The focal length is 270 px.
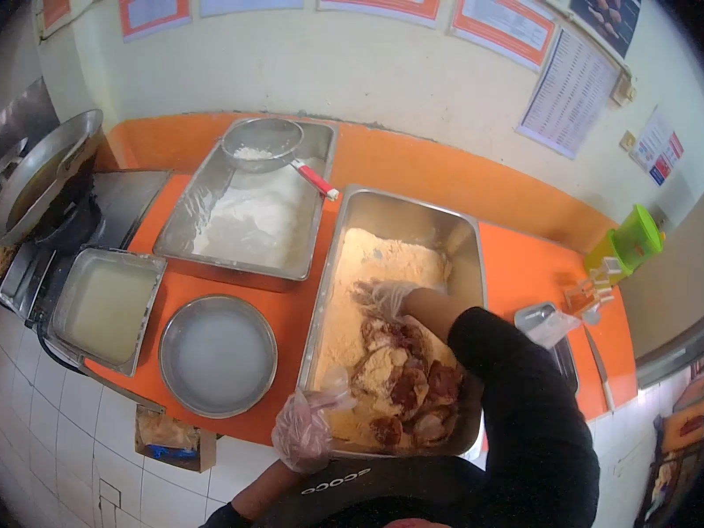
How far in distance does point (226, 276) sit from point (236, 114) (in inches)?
21.72

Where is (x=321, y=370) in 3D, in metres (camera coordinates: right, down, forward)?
(-0.057, 0.207, 0.495)

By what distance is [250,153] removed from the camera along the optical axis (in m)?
0.705

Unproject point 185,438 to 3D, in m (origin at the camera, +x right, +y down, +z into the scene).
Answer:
(-0.674, 0.732, 0.787)

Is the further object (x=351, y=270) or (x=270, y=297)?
(x=351, y=270)

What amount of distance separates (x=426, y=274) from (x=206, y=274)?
1.716 feet

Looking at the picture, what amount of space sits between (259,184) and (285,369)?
0.537 meters

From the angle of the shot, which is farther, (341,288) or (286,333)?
(341,288)

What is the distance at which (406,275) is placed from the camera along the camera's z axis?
650 millimetres

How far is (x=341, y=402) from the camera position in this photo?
30.4 cm

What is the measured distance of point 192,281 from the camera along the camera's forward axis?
1.748 ft

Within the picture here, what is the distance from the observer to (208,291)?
53.8cm

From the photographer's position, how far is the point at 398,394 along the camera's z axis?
426mm

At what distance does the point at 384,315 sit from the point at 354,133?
58.5 cm

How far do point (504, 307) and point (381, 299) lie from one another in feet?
1.426

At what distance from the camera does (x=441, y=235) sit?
26.47 inches

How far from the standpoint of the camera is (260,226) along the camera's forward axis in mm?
625

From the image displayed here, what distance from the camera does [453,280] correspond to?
2.043ft

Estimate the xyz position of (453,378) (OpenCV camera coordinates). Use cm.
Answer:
(20.0, 22.1, 46.7)

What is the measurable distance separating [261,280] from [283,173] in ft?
1.382
